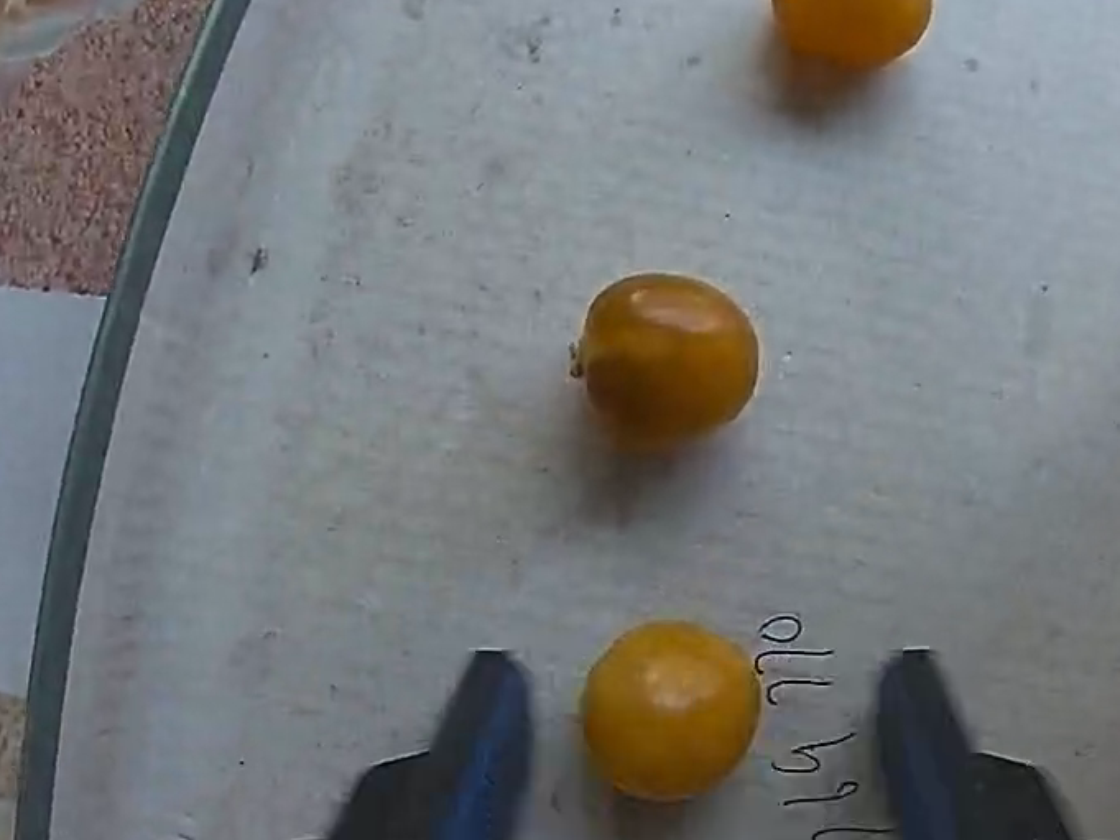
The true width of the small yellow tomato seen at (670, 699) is 2.1 centimetres.
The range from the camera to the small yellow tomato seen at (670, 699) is 11.3 centimetres.
